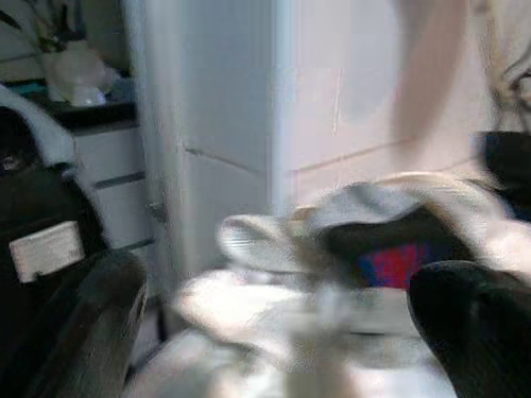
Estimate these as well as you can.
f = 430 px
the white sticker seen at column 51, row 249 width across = 4 centimeters
